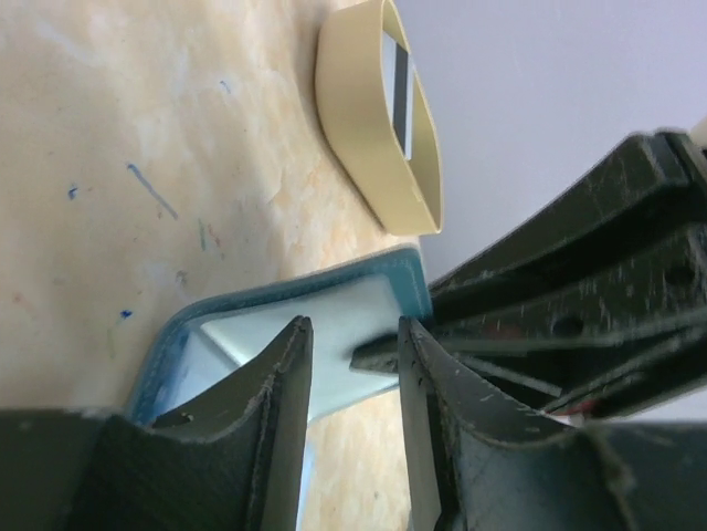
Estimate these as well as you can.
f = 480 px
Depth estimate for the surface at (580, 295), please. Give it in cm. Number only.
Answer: 14.3
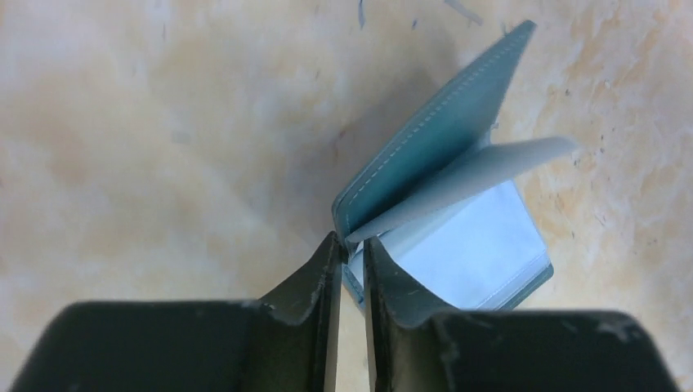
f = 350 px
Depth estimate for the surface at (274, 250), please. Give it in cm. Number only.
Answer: 16.4
